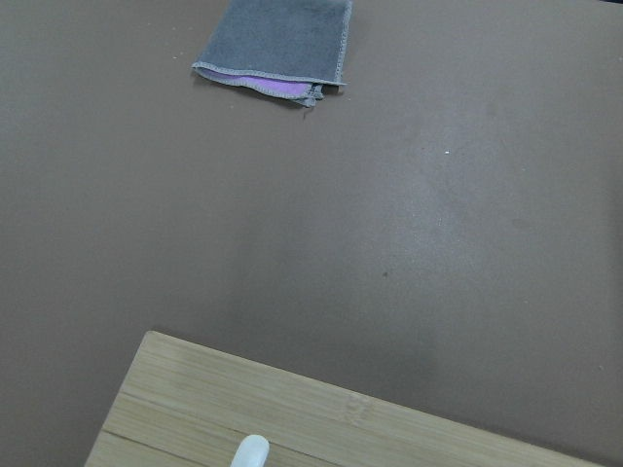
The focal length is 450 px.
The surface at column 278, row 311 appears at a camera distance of 12.5 inches.
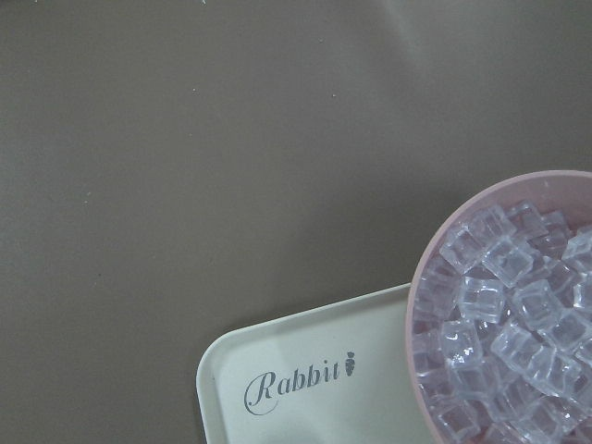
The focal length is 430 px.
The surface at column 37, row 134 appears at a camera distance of 14.8 inches.
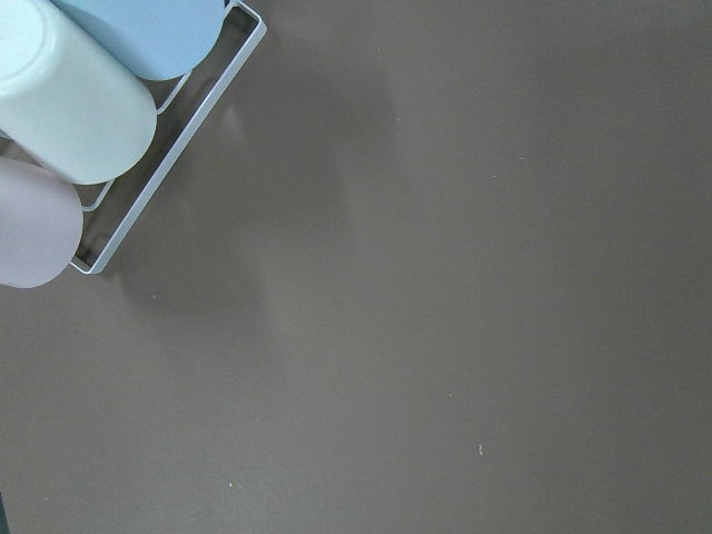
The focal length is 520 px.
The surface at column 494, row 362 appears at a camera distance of 14.4 inches.
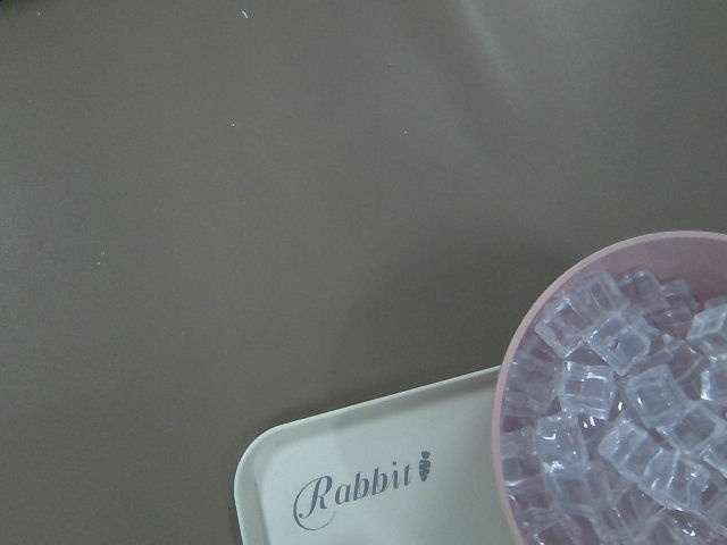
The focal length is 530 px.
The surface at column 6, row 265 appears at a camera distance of 14.0 inches.
